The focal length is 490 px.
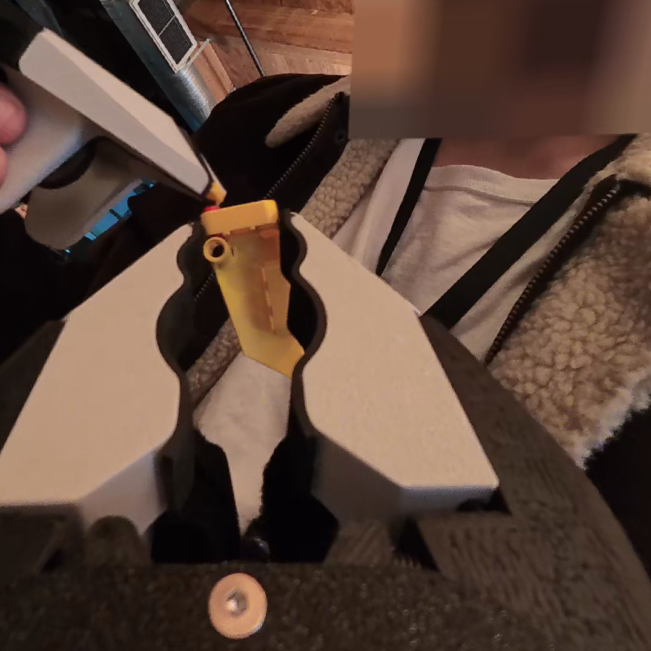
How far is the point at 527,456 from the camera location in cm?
7.7

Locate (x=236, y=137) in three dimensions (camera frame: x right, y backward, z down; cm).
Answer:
(-7.4, -36.8, -15.1)

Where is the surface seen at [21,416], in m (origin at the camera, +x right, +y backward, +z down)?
(-0.047, -0.070, 0.014)

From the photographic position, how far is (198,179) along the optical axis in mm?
135

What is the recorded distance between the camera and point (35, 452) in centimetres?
6.6

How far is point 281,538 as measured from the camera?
250 mm

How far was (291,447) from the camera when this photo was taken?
0.269 meters

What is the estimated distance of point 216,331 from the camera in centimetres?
30.7

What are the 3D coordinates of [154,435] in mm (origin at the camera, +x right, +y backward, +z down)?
(-26, -70, 16)

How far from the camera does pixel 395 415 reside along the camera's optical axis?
80 millimetres

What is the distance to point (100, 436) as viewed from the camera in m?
0.069

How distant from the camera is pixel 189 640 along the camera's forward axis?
0.050m
